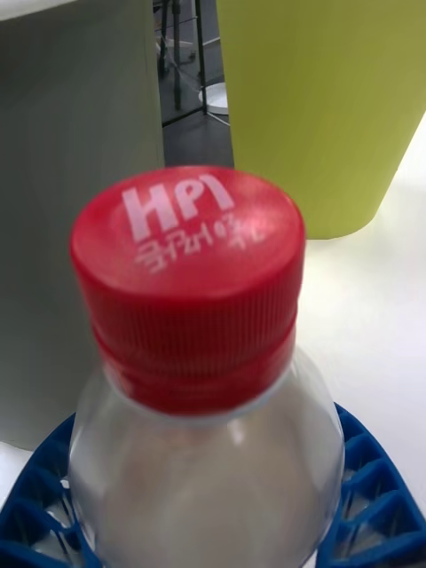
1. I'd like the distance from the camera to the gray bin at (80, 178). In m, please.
Close to 0.104 metres.
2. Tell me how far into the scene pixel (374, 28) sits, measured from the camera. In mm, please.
I'd estimate 209 millimetres.
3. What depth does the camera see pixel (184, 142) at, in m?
The depth is 2.100 metres.
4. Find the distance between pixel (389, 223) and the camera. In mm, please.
It's 364 millimetres away.
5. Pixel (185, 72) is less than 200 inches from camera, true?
Yes
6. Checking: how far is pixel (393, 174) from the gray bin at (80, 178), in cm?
Around 31.1 centimetres, point to point.
